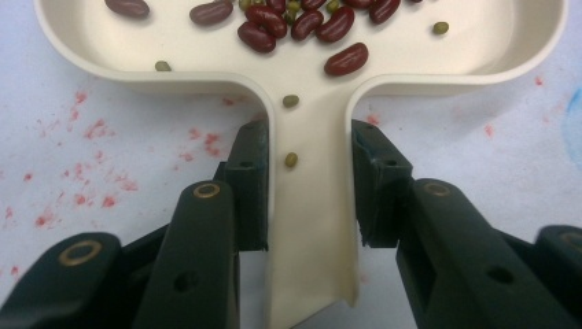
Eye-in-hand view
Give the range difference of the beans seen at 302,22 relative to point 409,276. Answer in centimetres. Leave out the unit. 3.1
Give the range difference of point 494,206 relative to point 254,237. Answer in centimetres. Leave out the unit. 3.7
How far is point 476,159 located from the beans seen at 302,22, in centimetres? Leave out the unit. 8.3
